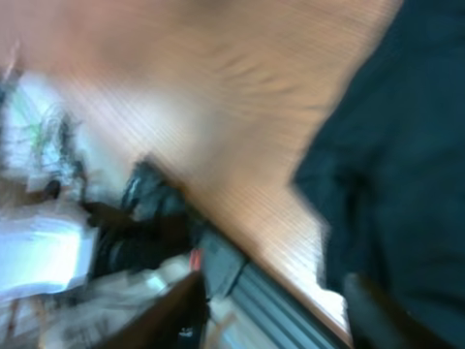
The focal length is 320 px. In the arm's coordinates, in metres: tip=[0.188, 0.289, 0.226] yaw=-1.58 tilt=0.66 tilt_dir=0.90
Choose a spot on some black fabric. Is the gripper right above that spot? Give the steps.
Black fabric: at (443, 173)
Spot straight below the gripper: (404, 203)
Gap right in the image ≈ 0.032 m
Gap up in the image ≈ 0.029 m
Image right, in the arm's axes = (cos(yaw), sin(yaw)) = (cos(-1.58), sin(-1.58)) = (-0.009, -1.000)
Image up, in the arm's axes = (-sin(yaw), cos(yaw)) = (1.000, -0.009)
Move = gap right × image right + gap up × image up = 0.032 × (-0.009, -1.000) + 0.029 × (1.000, -0.009) = (0.029, -0.032) m
Target = tip + move = (0.188, 0.289) + (0.029, -0.032) = (0.217, 0.257) m
Distance to move = √(0.029² + (-0.032)²) = 0.043 m
Lined up (within 0.02 m)? 0.043 ≥ 0.02, so no
